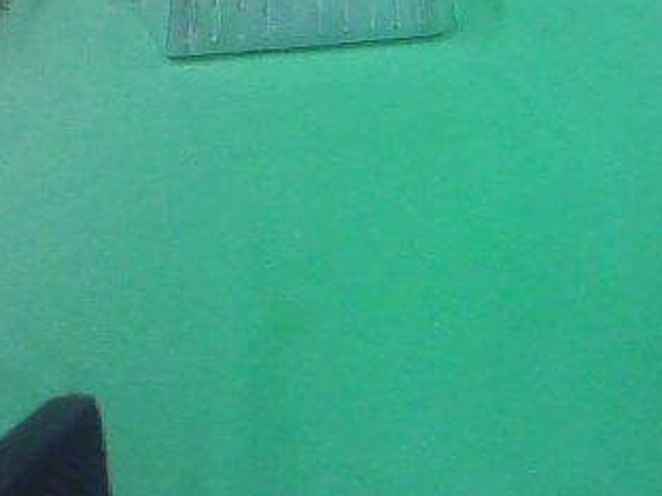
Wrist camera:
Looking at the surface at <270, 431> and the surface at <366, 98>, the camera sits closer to the surface at <270, 431>.
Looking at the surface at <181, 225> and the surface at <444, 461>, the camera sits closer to the surface at <444, 461>.
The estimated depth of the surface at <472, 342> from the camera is 35.0 cm.
